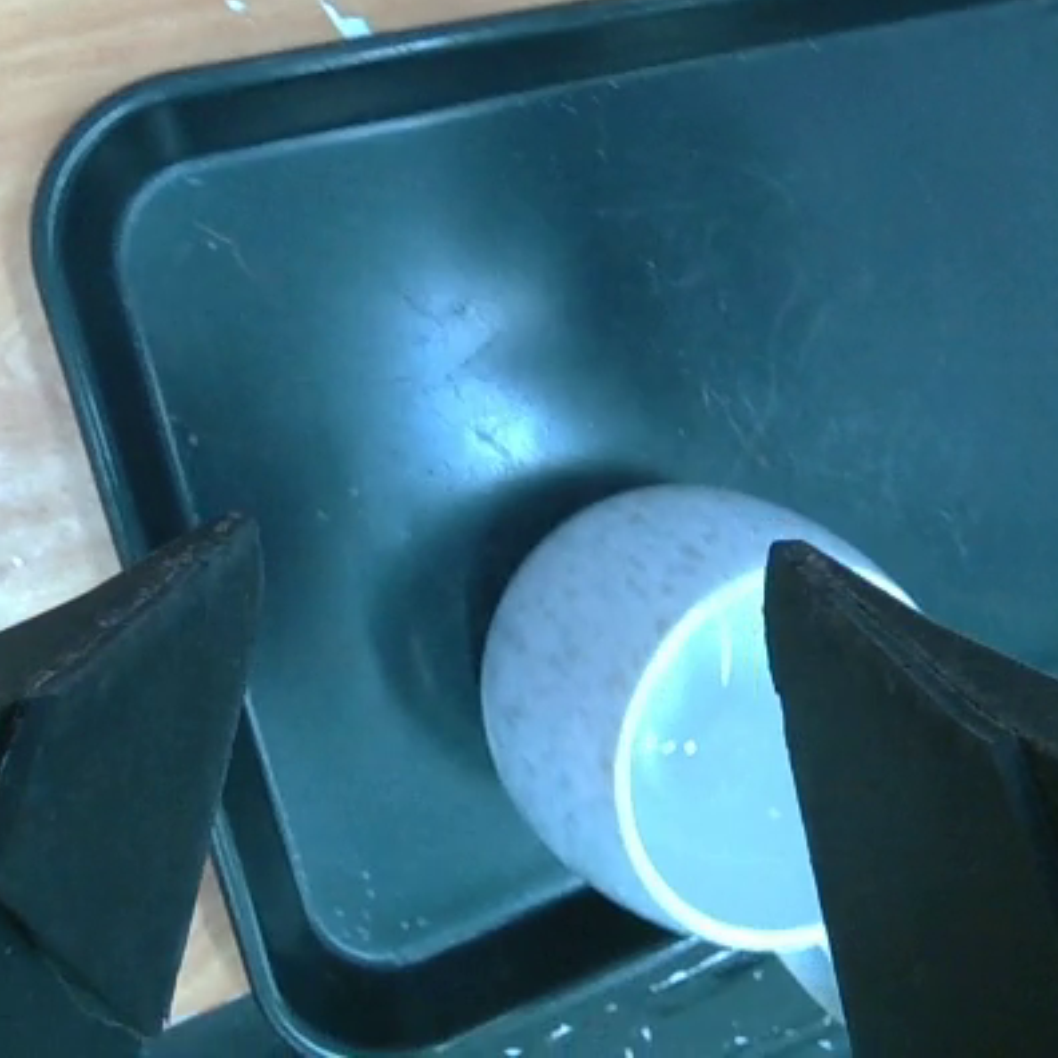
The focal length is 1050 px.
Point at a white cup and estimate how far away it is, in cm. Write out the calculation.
Pixel: (599, 631)
Opposite edges: (647, 918), (716, 491)
Apparent size = sqrt((716 - 647)^2 + (918 - 491)^2) = 433 px
True size ≈ 8.9 cm
Distance from the camera = focal length * true size / apparent size = 1050 * 8.9 / 433 = 21.6 cm
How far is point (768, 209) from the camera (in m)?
0.294
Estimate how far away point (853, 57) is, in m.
0.300
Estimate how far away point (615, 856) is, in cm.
19.8
